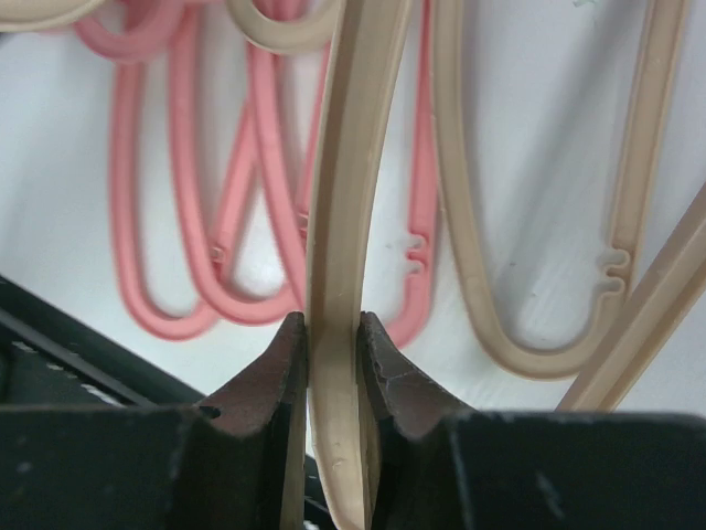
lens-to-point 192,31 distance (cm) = 28
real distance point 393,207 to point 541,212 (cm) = 8
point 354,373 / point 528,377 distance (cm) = 18
